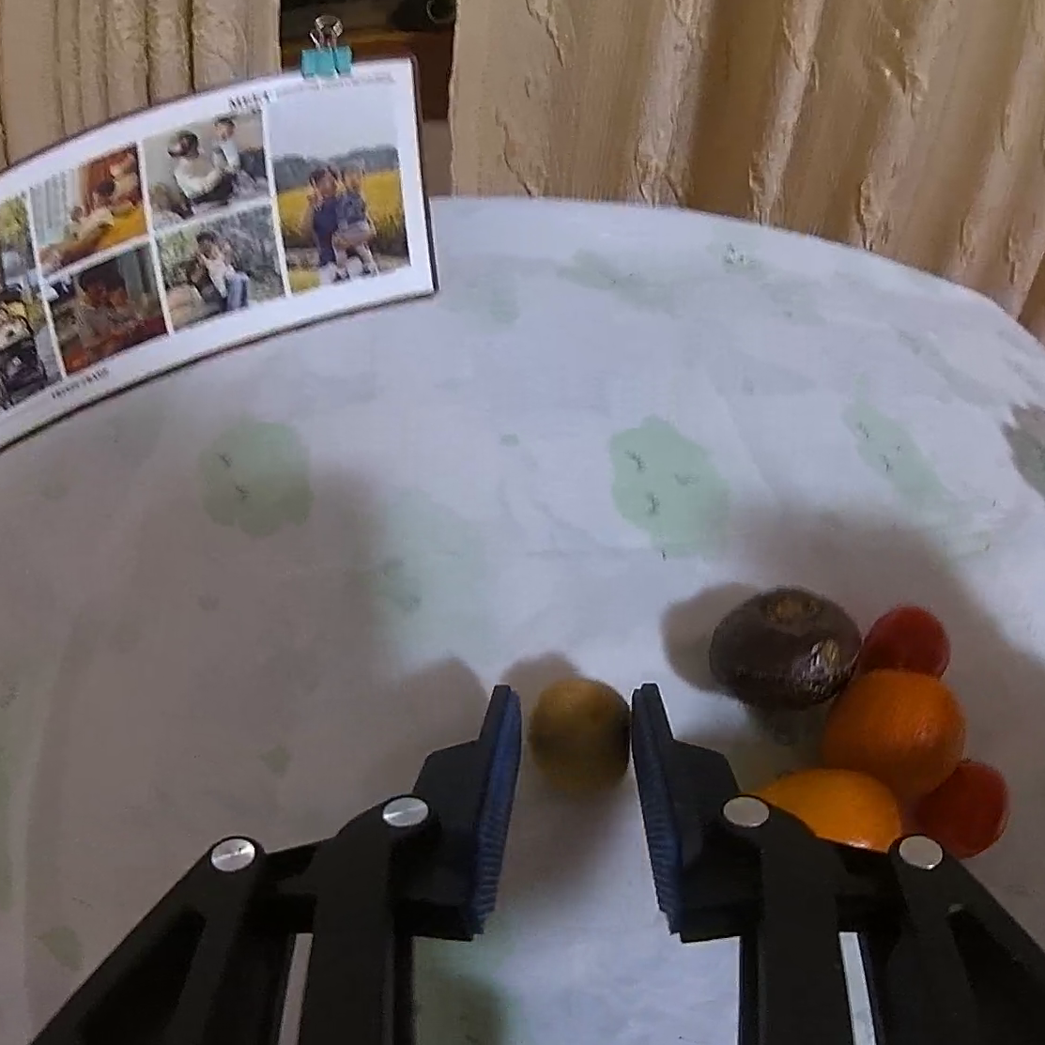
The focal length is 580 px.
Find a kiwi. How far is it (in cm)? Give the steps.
Location: (578, 721)
Edge pixels: (579, 678), (579, 791)
Apparent span = 791 - 678 = 113 px
Physical span ≈ 2.6 cm
Distance = focal length × physical span / apparent span = 580 × 2.6 / 113 = 13.3 cm
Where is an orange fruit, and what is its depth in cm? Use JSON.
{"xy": [844, 806], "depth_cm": 10.1}
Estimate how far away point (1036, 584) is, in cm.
19.7
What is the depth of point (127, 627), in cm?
14.0
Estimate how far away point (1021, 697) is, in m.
0.159
